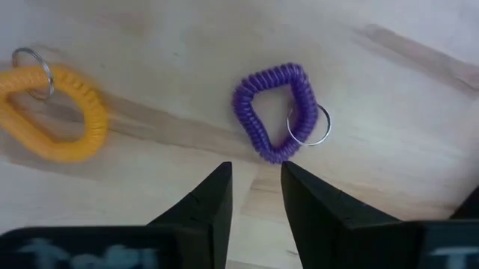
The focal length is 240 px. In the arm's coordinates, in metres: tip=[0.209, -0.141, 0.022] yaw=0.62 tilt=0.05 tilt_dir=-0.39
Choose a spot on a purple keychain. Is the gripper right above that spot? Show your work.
Purple keychain: at (278, 112)
Going straight down, the gripper lands at: (255, 144)
Error right in the image ≈ 0.014 m
Error up in the image ≈ 0.017 m
Image right, in the arm's axes = (cos(yaw), sin(yaw)) = (cos(0.62), sin(0.62)) = (0.814, 0.581)
Image up, in the arm's axes = (-sin(yaw), cos(yaw)) = (-0.581, 0.814)
Move = error right × image right + error up × image up = 0.014 × (0.814, 0.581) + 0.017 × (-0.581, 0.814) = (0.002, 0.022) m
Target = tip + move = (0.209, -0.141) + (0.002, 0.022) = (0.211, -0.119) m
Length of the move = √(0.002² + 0.022²) = 0.022 m
Lined up (within 0.02 m)? 0.022 ≥ 0.02, so no
